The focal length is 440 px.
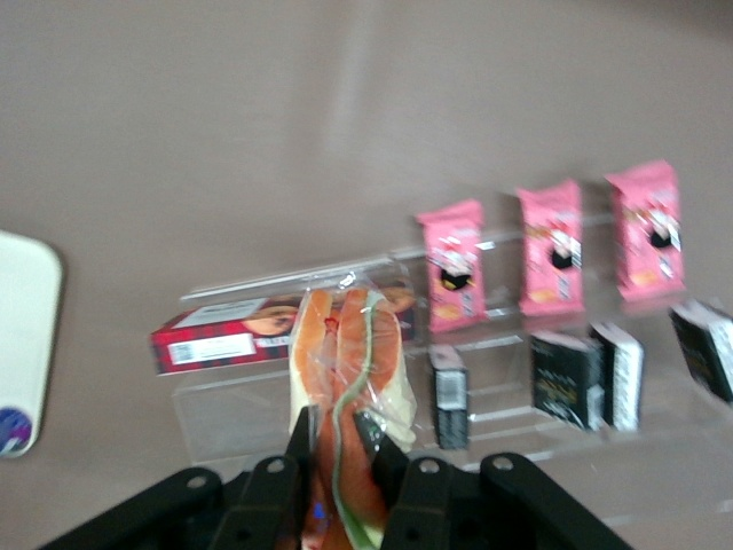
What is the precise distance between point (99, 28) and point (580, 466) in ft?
2.38

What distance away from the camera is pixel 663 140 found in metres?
0.46

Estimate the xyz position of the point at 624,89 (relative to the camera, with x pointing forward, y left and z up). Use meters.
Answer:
(0.452, -0.262, 0.192)

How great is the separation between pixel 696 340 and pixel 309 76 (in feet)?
1.43

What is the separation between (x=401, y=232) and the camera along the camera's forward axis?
0.48m

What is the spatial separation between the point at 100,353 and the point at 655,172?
2.046ft

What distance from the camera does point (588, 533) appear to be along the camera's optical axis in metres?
0.08

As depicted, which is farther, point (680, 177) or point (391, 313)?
point (680, 177)

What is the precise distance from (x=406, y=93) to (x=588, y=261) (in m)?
0.27

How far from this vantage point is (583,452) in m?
0.52

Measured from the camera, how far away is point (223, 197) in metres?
0.48

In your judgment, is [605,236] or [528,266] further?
[605,236]

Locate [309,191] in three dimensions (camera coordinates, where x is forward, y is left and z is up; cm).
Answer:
(47.8, 6.7, 9.1)

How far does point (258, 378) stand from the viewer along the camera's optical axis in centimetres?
49.6

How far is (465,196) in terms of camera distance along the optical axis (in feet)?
1.55

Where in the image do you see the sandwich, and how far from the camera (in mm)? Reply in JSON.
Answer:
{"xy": [349, 395], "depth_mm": 136}

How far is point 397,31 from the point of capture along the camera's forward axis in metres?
0.45

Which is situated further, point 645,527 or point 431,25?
point 645,527
